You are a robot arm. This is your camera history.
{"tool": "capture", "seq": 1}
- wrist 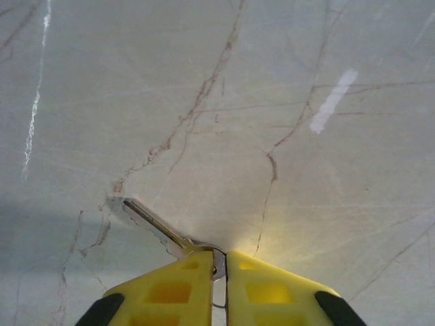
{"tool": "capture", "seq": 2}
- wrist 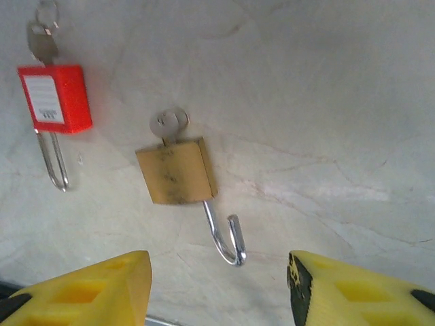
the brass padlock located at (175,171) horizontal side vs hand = Left.
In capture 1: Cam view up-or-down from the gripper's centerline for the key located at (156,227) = Up.
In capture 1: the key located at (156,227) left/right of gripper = Left.
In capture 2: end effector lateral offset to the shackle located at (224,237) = Right: 0.2 inches.
